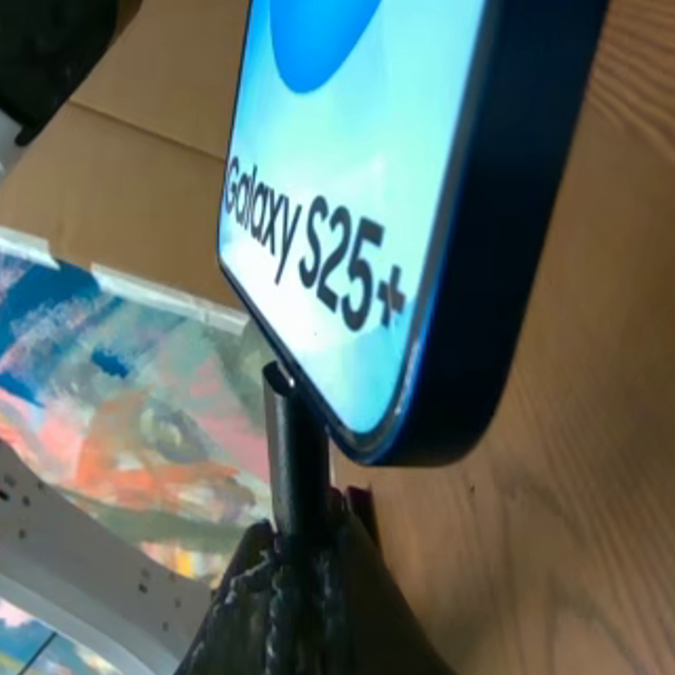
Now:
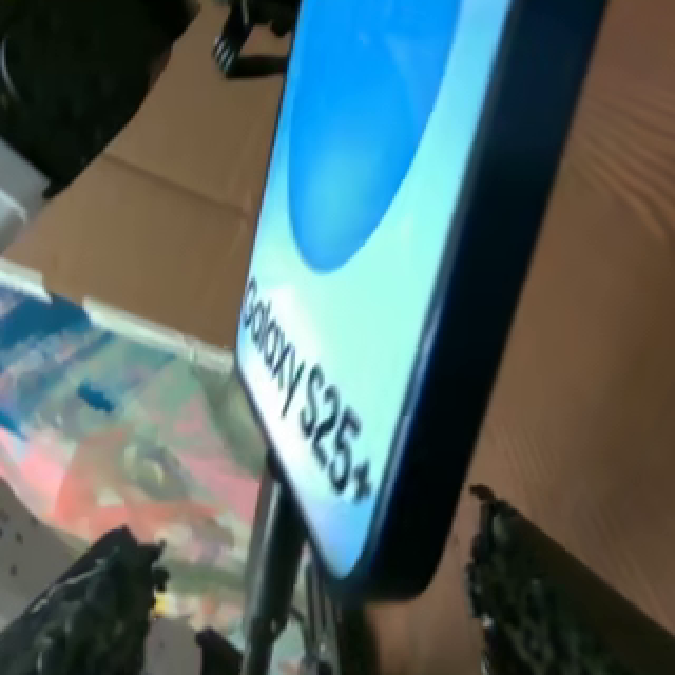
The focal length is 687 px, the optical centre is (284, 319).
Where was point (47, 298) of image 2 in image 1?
[55, 265]
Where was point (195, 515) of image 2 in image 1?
[214, 476]
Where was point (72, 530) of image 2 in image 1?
[93, 495]
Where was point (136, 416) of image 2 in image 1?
[150, 380]
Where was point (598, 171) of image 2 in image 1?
[612, 102]
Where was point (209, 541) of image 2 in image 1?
[231, 500]
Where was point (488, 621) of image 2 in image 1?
on the gripper
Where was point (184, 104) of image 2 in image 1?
[181, 58]
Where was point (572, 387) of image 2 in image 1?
[589, 328]
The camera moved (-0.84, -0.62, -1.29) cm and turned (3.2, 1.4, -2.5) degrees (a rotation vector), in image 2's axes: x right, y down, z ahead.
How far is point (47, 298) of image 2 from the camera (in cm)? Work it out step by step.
In image 1: (55, 265)
Lens distortion: small
Without the rotation = (55, 265) rotated by (-3.2, -1.4, 2.5) degrees = (39, 293)
Parallax in x = 39 - 47 = -8 px, too small to triangulate
Depth ≈ 95.6 cm
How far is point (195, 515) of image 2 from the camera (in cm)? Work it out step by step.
In image 1: (214, 476)
Lens distortion: small
Without the rotation = (214, 476) rotated by (-3.2, -1.4, 2.5) degrees = (188, 514)
Parallax in x = 188 - 195 = -7 px, too small to triangulate
Depth ≈ 110.8 cm
